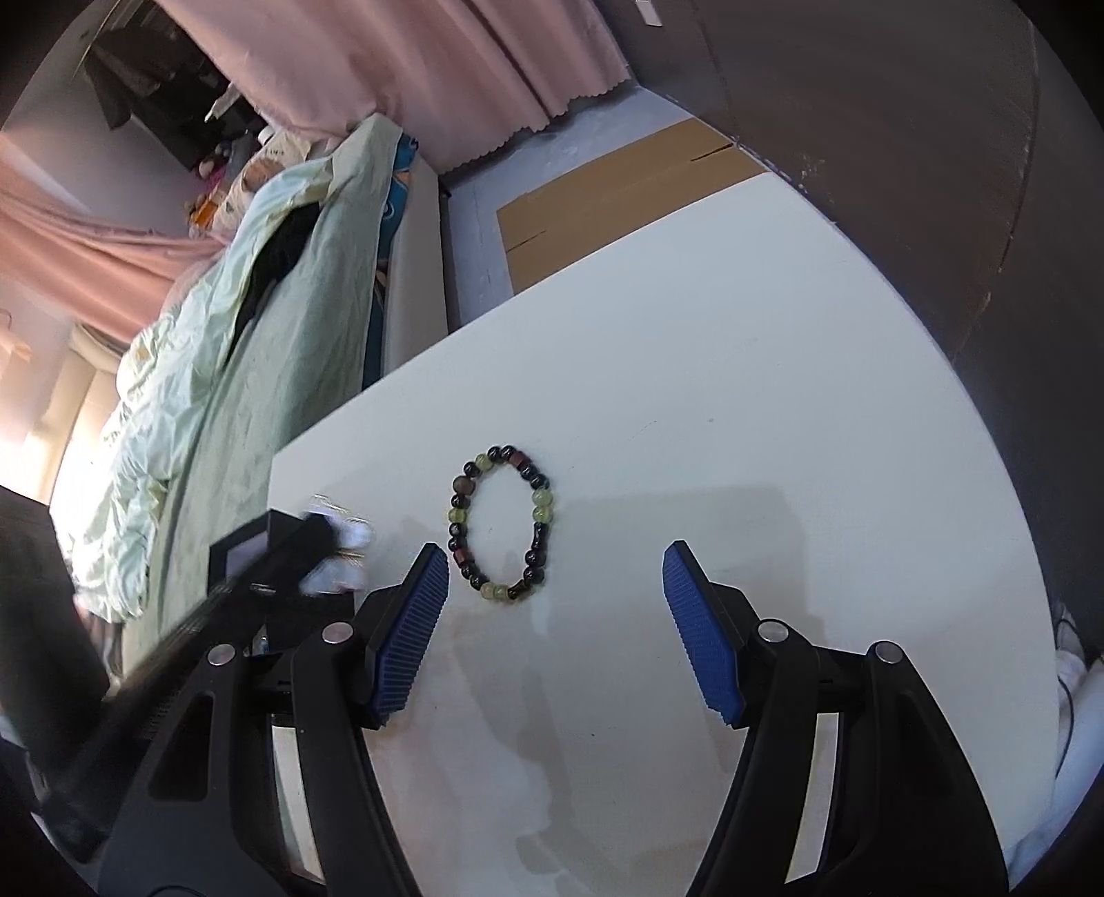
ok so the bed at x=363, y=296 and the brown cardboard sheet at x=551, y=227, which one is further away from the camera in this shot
The farther one is the brown cardboard sheet.
